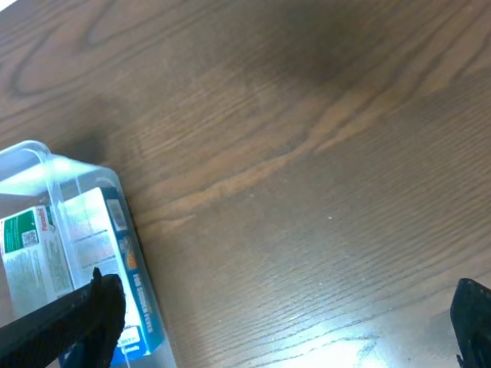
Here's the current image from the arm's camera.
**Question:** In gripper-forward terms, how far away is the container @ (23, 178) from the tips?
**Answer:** 22.6 centimeters

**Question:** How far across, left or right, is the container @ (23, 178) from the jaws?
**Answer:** Left: 26.5 centimeters

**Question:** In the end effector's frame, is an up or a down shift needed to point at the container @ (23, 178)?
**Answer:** Down

